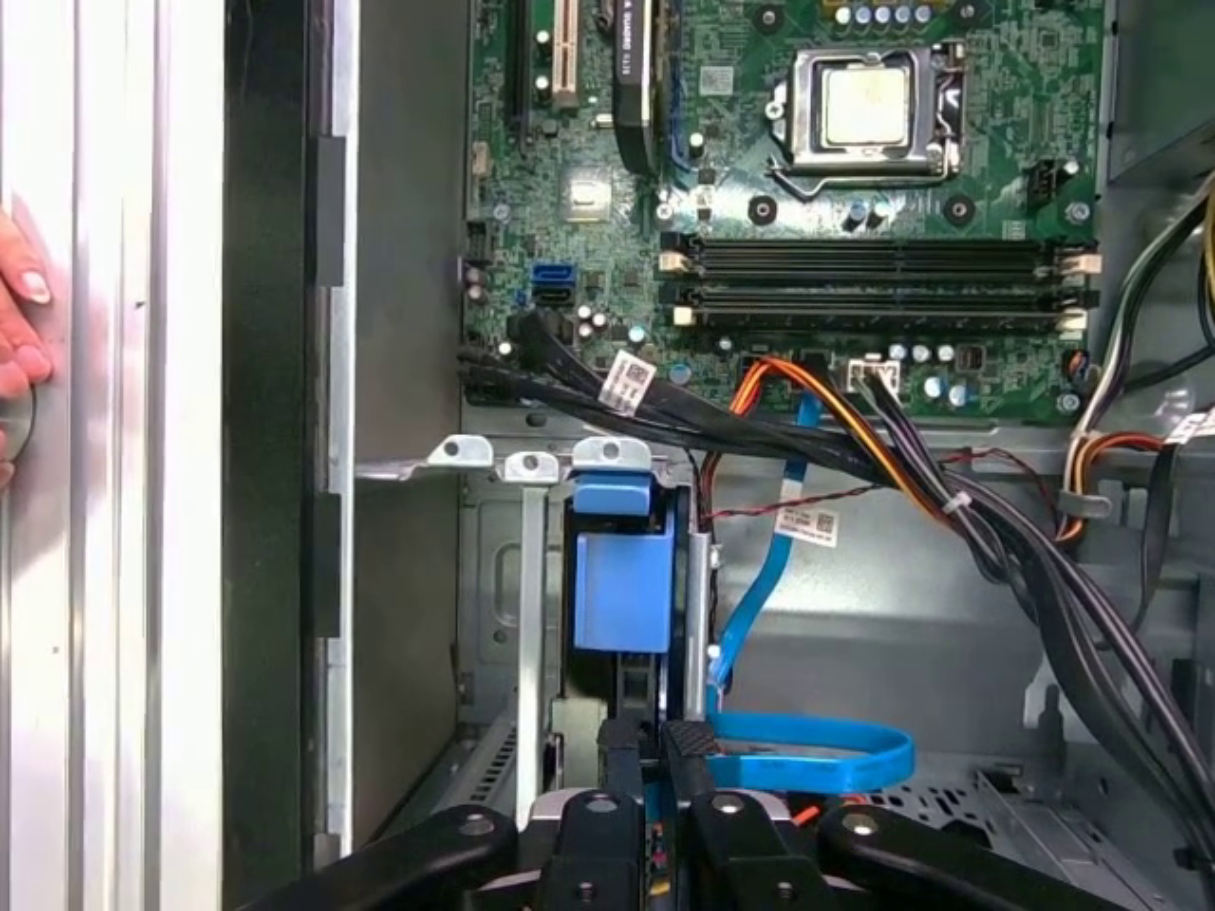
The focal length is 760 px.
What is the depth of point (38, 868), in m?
0.37
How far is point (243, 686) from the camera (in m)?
0.16
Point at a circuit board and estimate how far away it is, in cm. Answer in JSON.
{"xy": [555, 198], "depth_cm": 30.9}
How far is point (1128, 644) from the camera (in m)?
0.21
